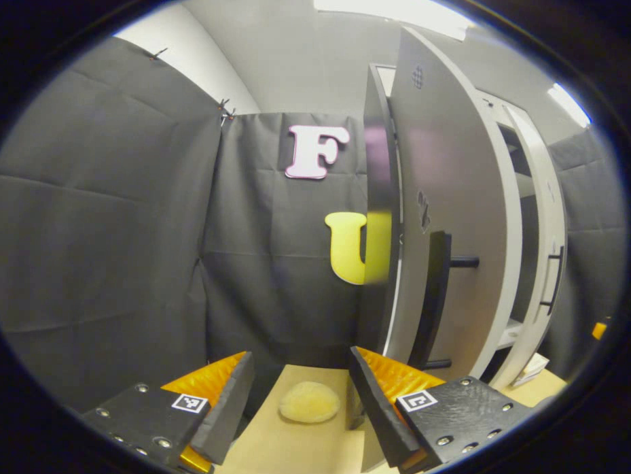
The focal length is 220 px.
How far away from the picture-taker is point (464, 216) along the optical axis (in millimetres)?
169

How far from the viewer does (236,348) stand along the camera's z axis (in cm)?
84.3

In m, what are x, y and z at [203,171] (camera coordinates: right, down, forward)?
(-0.520, -0.353, 0.881)

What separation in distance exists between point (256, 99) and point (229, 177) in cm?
217.3

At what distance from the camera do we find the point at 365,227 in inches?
33.79

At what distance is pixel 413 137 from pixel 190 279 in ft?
3.131

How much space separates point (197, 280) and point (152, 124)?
30.60 inches

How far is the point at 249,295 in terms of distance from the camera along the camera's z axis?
86.5cm

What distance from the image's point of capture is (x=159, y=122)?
22.53 inches

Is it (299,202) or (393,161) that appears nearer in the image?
(393,161)

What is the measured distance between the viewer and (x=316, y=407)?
453 millimetres

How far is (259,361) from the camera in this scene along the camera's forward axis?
2.768ft

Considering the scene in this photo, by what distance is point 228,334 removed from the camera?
846 mm

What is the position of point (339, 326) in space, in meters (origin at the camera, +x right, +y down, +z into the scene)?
(0.108, 0.426, 0.846)

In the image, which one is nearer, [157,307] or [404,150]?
[404,150]

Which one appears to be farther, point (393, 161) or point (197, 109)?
point (197, 109)

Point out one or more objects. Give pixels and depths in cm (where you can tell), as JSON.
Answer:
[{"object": "black handle", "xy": [434, 294]}, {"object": "wooden table", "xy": [281, 450]}, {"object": "round tan coaster", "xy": [310, 402], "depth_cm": 46.8}]

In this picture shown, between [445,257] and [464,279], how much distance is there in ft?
0.171
